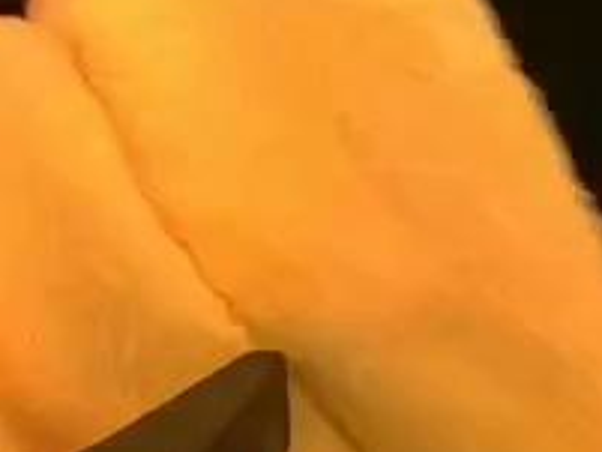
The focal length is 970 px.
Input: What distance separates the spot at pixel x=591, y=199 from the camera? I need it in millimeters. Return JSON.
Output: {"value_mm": 112}
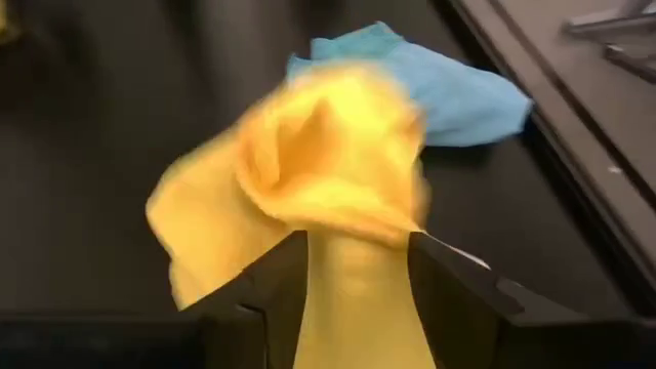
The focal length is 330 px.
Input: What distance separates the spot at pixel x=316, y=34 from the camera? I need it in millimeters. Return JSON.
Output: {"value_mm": 425}
